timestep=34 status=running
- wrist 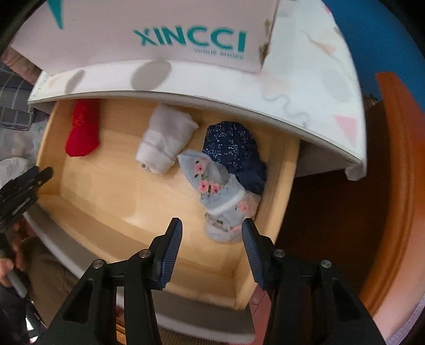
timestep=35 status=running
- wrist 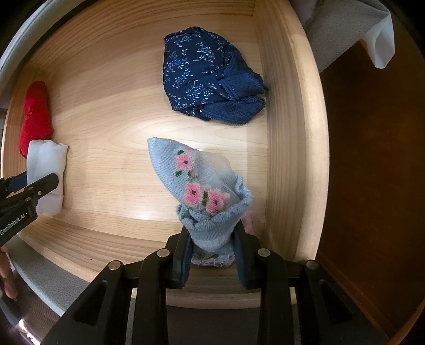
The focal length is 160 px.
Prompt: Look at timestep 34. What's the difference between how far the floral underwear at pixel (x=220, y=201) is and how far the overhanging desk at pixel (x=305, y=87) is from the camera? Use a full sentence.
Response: The difference in camera distance, the floral underwear at pixel (x=220, y=201) minus the overhanging desk at pixel (x=305, y=87), is 9.7 cm.

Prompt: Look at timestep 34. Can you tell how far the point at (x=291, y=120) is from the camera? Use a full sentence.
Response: The distance from the camera to the point at (x=291, y=120) comes out to 9.4 cm.

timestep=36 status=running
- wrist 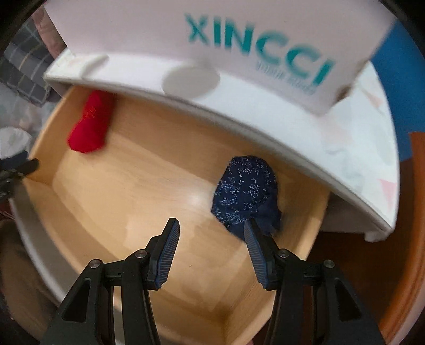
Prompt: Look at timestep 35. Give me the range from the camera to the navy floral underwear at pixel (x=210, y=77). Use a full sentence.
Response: The navy floral underwear at pixel (x=210, y=77) appears at a camera distance of 10.5 cm.

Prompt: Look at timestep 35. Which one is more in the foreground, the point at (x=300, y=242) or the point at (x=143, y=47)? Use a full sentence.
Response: In the comparison between the point at (x=300, y=242) and the point at (x=143, y=47), the closer to the camera is the point at (x=300, y=242).

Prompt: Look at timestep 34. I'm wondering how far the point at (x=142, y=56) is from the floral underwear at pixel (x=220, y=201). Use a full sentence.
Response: Measured point to point, the floral underwear at pixel (x=220, y=201) and the point at (x=142, y=56) are 16.7 cm apart.

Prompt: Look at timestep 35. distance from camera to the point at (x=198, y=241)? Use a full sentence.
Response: In camera coordinates, the point at (x=198, y=241) has a depth of 8.8 cm.

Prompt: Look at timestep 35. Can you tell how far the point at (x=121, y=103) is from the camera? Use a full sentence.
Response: The z-distance from the camera to the point at (x=121, y=103) is 14.4 cm.

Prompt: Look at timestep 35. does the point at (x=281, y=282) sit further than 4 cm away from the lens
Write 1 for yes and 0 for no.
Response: 1

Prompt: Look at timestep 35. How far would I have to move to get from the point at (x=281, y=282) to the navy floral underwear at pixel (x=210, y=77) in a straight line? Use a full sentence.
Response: A straight line from the point at (x=281, y=282) to the navy floral underwear at pixel (x=210, y=77) would be 13.2 cm long.

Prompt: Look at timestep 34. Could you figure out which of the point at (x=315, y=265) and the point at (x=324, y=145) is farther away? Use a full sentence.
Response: Of the point at (x=315, y=265) and the point at (x=324, y=145), the one sitting further away is the point at (x=324, y=145).

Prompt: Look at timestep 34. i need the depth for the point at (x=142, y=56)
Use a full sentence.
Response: The distance from the camera to the point at (x=142, y=56) is 9.0 cm.

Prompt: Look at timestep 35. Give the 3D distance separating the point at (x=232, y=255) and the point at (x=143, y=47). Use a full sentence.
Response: distance from the point at (x=232, y=255) to the point at (x=143, y=47) is roughly 23.6 cm

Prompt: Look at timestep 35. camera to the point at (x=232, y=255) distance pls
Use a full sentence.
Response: The z-distance from the camera to the point at (x=232, y=255) is 10.4 cm.

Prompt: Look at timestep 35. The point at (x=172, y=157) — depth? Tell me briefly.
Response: The point at (x=172, y=157) is at a depth of 9.0 cm.

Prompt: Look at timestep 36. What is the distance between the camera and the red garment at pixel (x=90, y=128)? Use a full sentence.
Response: The red garment at pixel (x=90, y=128) sits 18.7 cm from the camera.

